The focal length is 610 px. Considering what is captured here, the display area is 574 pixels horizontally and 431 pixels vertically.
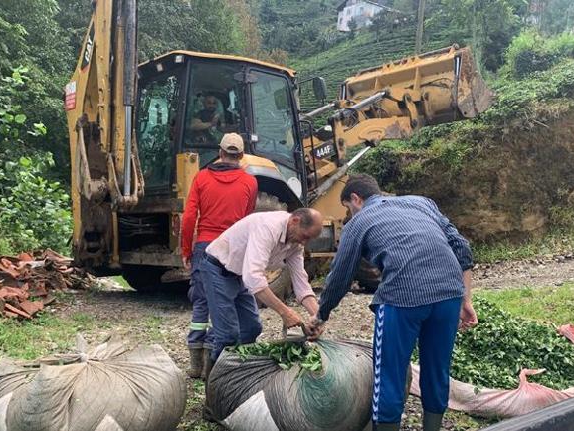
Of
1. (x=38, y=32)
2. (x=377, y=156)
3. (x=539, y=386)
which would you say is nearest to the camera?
(x=539, y=386)

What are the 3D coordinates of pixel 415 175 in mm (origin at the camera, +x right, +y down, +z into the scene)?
(2215, -689, 10652)

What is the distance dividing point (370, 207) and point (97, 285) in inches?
207

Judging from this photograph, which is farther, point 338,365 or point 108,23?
point 108,23

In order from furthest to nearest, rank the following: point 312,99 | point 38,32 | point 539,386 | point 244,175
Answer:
point 312,99, point 38,32, point 244,175, point 539,386

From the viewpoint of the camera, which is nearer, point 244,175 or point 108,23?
point 244,175

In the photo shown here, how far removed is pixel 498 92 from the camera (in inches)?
456

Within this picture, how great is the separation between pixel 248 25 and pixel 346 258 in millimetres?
29616

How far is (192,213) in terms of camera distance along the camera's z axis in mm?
4028

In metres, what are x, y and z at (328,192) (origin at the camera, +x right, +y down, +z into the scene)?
(0.49, -0.27, 7.25)

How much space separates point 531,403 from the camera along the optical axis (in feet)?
11.1

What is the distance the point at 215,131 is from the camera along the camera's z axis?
5.96 meters

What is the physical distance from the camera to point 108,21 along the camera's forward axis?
5.45 m

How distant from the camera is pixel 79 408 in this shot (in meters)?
2.55

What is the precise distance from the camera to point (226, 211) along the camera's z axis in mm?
4026

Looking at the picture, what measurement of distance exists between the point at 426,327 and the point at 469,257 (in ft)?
1.45

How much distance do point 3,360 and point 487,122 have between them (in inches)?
354

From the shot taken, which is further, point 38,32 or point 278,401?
point 38,32

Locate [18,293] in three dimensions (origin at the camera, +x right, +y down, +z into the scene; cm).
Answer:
(-252, 73, 554)

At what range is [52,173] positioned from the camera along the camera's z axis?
16.2 m

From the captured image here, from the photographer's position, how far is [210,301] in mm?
3497

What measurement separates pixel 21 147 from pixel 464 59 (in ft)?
29.7

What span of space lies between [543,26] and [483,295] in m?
21.1
